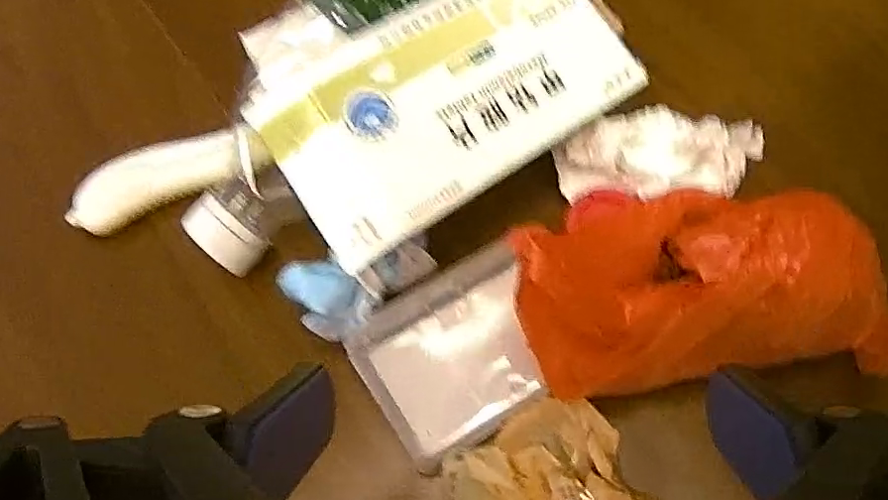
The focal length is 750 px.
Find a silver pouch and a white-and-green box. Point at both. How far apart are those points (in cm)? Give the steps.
Silver pouch: pixel (447, 358), depth ≈ 26.8 cm
White-and-green box: pixel (447, 100), depth ≈ 27.5 cm
Difference across the image ≈ 9.5 cm
Depth difference = 27.5 − 26.8 = 0.7 cm
Distance = √(difference across the image² + depth difference²) = √(9.5² + 0.7²) = 9.5 cm
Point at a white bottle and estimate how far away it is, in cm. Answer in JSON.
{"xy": [150, 180], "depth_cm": 29.0}
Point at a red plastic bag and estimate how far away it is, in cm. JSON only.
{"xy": [695, 299], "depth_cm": 25.5}
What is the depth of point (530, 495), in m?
0.240
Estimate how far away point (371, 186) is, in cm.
26.1
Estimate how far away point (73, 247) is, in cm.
28.7
